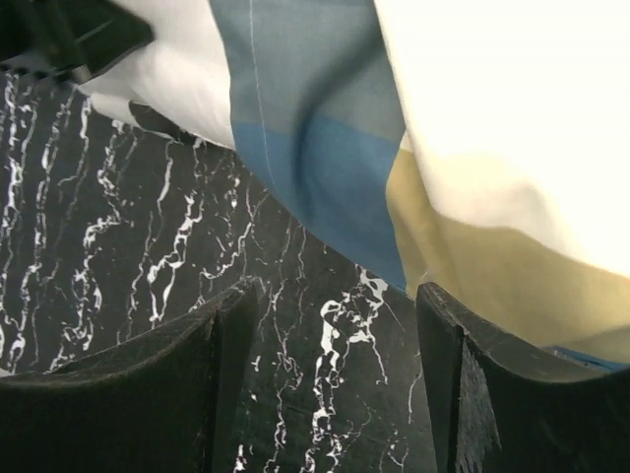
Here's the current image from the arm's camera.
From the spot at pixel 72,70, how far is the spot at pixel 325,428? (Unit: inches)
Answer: Somewhere around 13.7in.
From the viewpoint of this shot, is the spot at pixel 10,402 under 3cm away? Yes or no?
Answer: no
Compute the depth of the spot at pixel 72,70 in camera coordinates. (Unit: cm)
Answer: The depth is 27.7cm.
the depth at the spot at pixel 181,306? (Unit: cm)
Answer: Somewhere near 47.5cm.
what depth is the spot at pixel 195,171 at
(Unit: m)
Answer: I'd estimate 0.472m.
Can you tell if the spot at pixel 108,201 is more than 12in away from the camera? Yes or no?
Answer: yes
